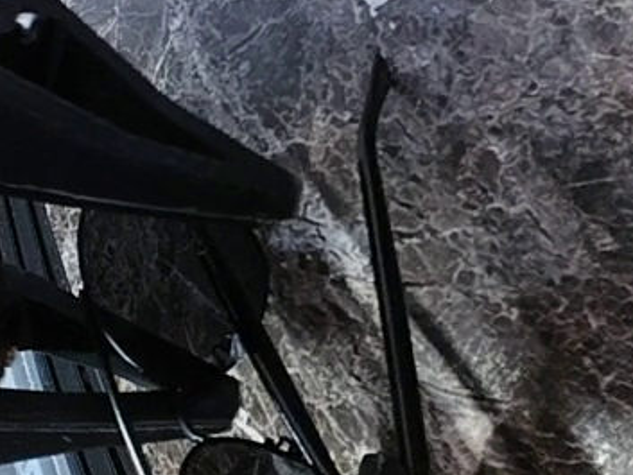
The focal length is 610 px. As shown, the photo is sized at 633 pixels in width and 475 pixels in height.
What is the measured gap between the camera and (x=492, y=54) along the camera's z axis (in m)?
0.12

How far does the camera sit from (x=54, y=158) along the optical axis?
0.09 m

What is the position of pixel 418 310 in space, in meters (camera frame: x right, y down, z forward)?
(0.023, 0.016, 0.135)

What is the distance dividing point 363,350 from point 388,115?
0.06 meters

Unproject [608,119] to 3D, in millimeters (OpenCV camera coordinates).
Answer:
(55, -21, 106)

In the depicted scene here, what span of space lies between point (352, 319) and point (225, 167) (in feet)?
0.19

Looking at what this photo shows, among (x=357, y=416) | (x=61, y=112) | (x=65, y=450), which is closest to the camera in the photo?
(x=61, y=112)

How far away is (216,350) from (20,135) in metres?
0.11

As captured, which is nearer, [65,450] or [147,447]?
[65,450]

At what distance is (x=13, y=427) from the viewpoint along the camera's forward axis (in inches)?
4.45

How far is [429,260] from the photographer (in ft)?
0.44

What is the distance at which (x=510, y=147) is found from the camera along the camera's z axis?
4.75 inches

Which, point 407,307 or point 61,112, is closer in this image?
point 61,112

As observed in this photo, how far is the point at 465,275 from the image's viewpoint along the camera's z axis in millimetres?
127

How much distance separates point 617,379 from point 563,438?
0.052 ft

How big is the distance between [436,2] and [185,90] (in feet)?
0.34

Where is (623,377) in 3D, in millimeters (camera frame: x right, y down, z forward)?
(56, 27, 101)

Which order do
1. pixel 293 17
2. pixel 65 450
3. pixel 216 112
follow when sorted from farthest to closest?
pixel 216 112 > pixel 293 17 > pixel 65 450

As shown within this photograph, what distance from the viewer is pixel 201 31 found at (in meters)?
0.20

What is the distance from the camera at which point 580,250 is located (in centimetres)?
10.9

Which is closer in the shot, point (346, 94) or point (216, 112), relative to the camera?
point (346, 94)

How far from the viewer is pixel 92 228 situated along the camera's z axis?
249mm

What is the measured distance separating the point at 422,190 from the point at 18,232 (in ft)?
0.87
